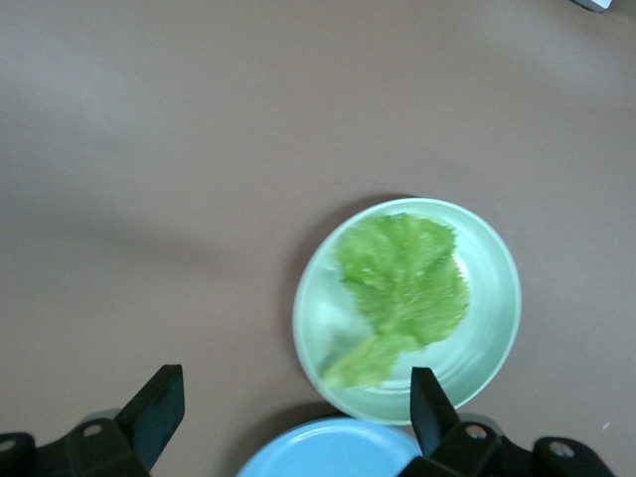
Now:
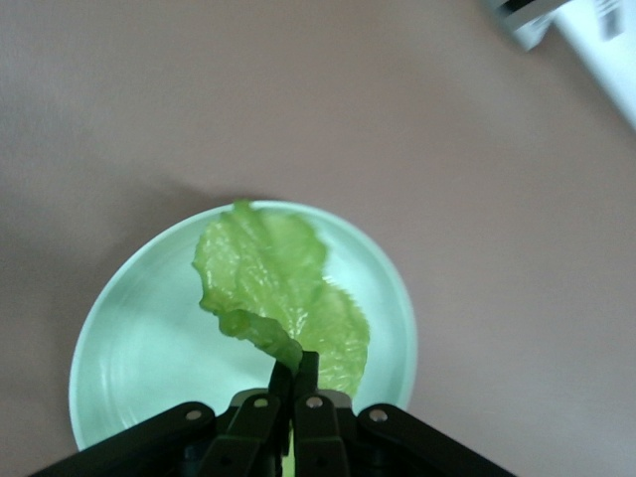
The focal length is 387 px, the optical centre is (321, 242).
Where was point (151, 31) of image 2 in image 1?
[299, 91]
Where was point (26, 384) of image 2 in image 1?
[264, 330]
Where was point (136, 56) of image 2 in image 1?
[293, 111]
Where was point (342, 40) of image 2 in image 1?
[430, 55]
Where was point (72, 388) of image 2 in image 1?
[296, 328]
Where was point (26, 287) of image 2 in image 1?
[255, 272]
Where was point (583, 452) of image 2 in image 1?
out of view
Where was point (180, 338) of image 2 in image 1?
[349, 293]
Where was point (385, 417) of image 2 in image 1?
on the gripper
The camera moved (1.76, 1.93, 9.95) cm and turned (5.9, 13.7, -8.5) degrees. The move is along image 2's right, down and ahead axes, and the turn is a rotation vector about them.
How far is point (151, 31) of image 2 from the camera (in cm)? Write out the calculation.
Same point in image 1: (299, 91)
Lens distortion: small
Corrected for the turn = (299, 91) rotated by (-5.9, -13.7, 8.5) degrees = (226, 122)
Disparity in y = 122 - 31 = 91 px
Pixels from centre = 122 - 242 = -120 px
Depth = (focal length * move down - pixels from centre * move ahead) / disparity = (387 * 1.93 - (-120) * 9.95) / 91 = (746.91 - (-1194)) / 91 = 1940.91 / 91 = 21.3 cm
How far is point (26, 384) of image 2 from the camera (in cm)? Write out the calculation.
Same point in image 1: (264, 330)
Lens distortion: small
Corrected for the turn = (264, 330) rotated by (-5.9, -13.7, 8.5) degrees = (144, 363)
Disparity in x = 144 - 26 = 118 px
Pixels from centre = 144 - 321 = -177 px
Depth = (focal length * move right - pixels from centre * move ahead) / disparity = (387 * 1.76 - (-177) * 9.95) / 118 = (681.12 - (-1761.15)) / 118 = 2442.27 / 118 = 20.7 cm
